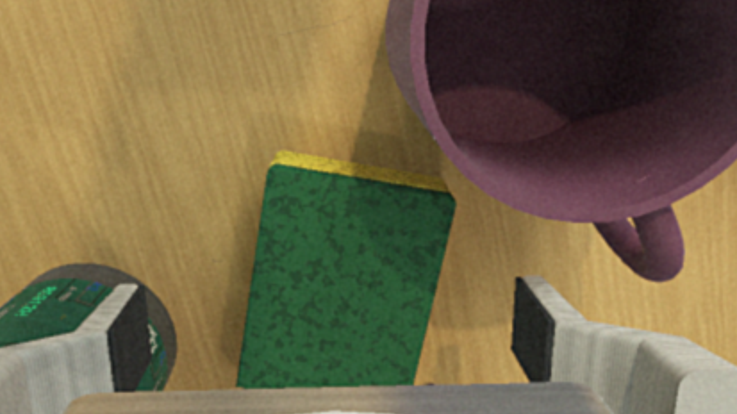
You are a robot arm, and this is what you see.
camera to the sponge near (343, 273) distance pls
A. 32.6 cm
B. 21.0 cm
B
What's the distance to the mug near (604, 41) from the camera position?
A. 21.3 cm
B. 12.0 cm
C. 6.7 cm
A
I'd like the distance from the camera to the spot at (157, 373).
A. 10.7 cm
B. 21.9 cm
B
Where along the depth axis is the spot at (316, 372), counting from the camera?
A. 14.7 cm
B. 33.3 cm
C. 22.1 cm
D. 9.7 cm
C
